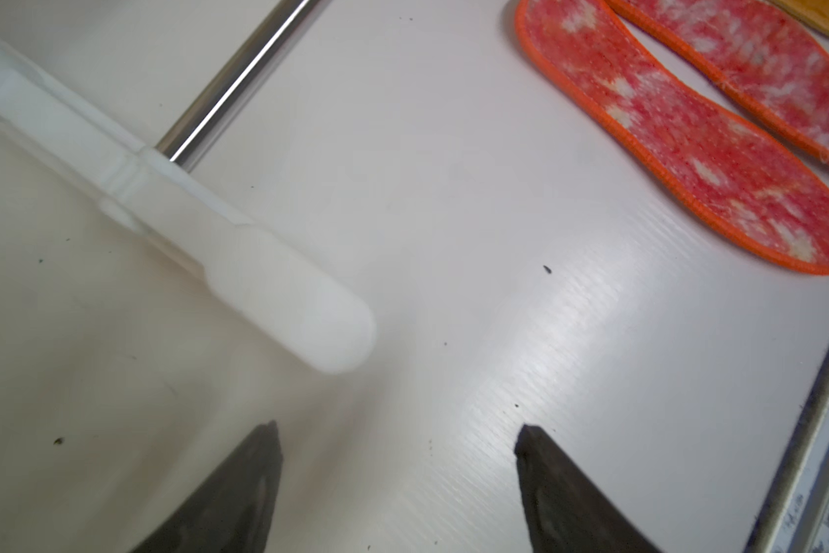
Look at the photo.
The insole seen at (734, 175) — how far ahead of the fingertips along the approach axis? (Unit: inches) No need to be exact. 5
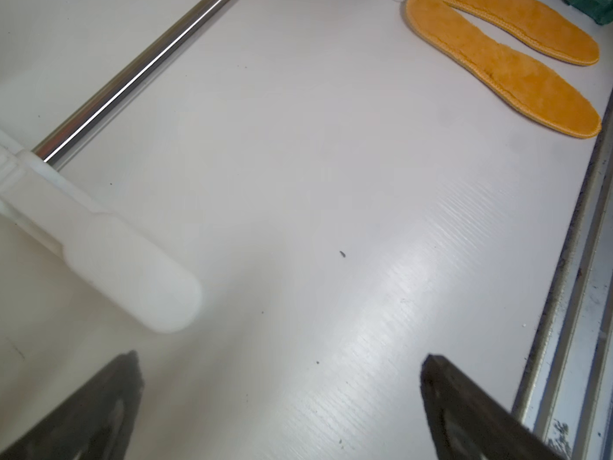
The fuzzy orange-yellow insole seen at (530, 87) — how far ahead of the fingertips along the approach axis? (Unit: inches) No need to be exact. 10
